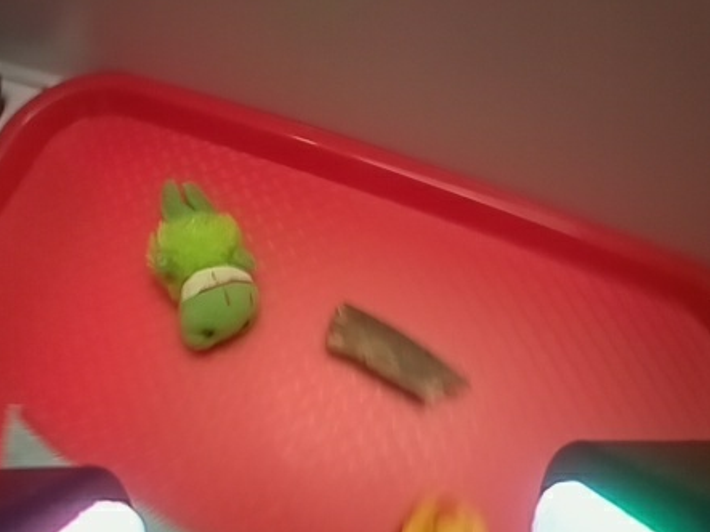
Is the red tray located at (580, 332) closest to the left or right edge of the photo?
Right
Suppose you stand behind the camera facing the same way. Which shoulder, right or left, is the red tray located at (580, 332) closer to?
Right
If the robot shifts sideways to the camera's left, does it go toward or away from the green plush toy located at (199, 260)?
Toward
